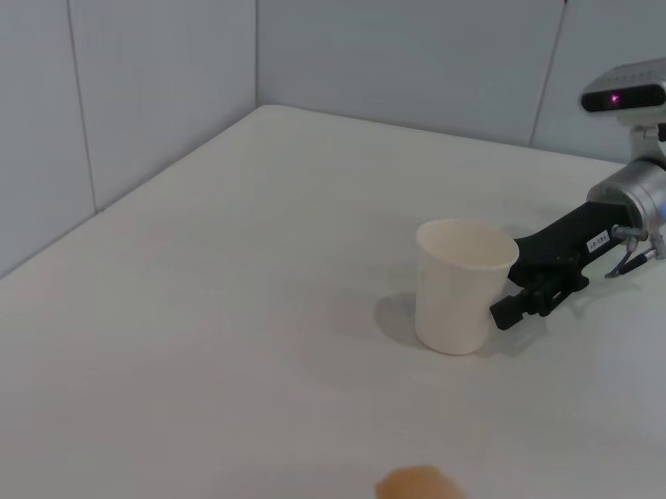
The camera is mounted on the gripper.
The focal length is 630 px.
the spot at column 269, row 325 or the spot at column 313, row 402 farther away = spot at column 269, row 325
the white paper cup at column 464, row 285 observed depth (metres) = 0.437
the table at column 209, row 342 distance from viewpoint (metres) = 0.468
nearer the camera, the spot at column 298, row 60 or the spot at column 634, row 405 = spot at column 634, row 405
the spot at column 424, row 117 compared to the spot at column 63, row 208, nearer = spot at column 63, row 208
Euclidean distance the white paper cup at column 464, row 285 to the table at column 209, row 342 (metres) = 0.189
